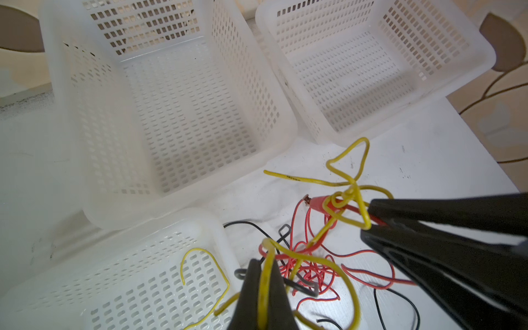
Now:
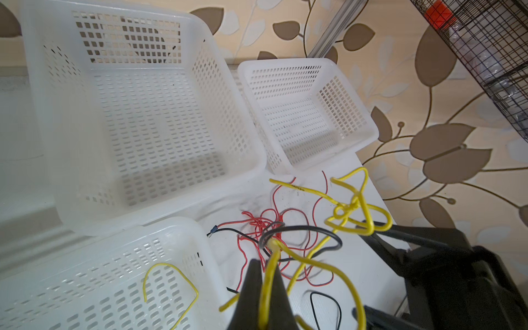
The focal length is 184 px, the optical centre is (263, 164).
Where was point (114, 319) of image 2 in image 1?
[161, 296]
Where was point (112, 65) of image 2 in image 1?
[136, 52]
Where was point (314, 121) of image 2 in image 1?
[375, 64]
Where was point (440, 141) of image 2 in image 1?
out of view
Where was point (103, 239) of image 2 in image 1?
[121, 234]
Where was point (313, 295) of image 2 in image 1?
[378, 291]
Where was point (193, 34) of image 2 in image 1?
out of view
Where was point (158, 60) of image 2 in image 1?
[176, 34]
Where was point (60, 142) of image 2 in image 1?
[81, 140]
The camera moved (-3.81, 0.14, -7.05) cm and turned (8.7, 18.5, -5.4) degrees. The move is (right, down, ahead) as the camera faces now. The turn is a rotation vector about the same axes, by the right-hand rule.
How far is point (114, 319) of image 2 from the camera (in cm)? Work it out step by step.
Match in image 1: (161, 296)
Lens distortion: small, but non-square pixels can throw off triangulation
Estimated depth: about 24.4 cm
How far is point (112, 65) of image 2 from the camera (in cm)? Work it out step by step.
Match in image 1: (136, 52)
Lens distortion: small, but non-square pixels can throw off triangulation
Estimated depth: about 36.4 cm
